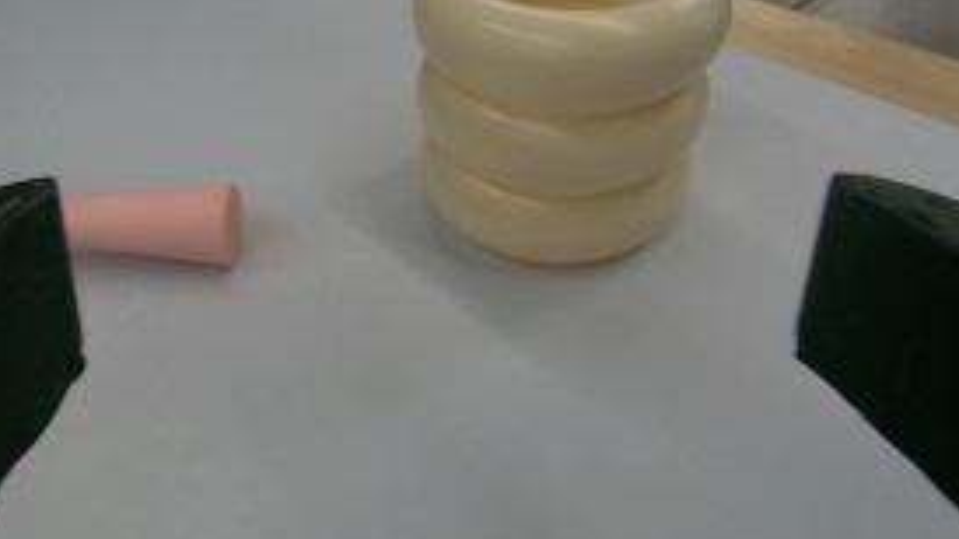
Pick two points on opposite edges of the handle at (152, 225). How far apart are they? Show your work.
Real size ≈ 2.3 cm
Edges: (152, 190), (152, 253)
Size in pixels = 253 − 190 = 63 px
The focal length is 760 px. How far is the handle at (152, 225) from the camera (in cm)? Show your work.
Depth = focal length × real size / size in pixels = 760 × 2.3 / 63 = 27.7 cm
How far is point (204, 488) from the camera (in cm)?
22.4
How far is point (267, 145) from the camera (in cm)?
35.2
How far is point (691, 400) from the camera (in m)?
0.234
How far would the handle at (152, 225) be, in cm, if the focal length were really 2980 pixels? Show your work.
Depth = focal length × real size / size in pixels = 2980 × 2.3 / 63 = 108.8 cm
